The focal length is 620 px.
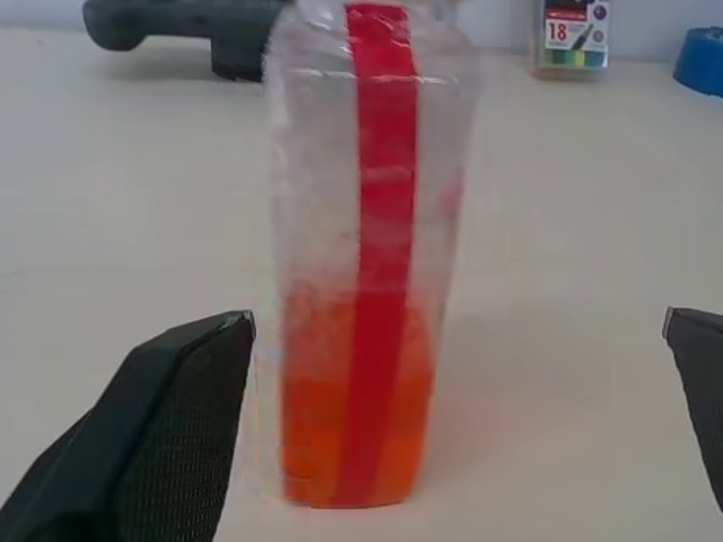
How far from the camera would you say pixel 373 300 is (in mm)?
144

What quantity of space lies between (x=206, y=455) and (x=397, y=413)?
88mm

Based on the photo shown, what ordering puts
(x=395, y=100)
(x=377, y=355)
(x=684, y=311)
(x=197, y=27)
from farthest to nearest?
(x=197, y=27), (x=377, y=355), (x=395, y=100), (x=684, y=311)

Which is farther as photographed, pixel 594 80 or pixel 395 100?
pixel 594 80

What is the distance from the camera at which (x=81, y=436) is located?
0.218 feet

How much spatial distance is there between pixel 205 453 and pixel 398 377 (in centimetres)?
8.1

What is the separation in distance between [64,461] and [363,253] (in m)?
0.083

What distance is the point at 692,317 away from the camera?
92 millimetres

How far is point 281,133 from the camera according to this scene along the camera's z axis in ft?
0.415

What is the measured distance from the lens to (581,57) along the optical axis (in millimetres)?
550

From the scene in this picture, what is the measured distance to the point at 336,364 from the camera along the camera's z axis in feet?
0.503

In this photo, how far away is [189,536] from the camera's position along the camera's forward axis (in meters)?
0.075

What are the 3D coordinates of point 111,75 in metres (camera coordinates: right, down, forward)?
(-0.189, -0.149, 0.483)

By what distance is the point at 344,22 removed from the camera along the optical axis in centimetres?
12.3

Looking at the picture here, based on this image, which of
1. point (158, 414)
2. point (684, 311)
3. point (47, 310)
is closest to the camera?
point (158, 414)

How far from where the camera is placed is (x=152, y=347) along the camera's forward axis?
0.268ft

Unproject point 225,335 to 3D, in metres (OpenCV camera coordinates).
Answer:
(-0.020, 0.009, 0.093)

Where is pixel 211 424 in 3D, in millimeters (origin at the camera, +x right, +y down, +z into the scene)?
(-20, 21, 84)

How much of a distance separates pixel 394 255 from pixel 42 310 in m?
0.178

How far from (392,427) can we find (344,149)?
7.9 cm

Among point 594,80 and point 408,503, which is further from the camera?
point 594,80

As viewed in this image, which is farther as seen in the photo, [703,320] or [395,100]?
[395,100]
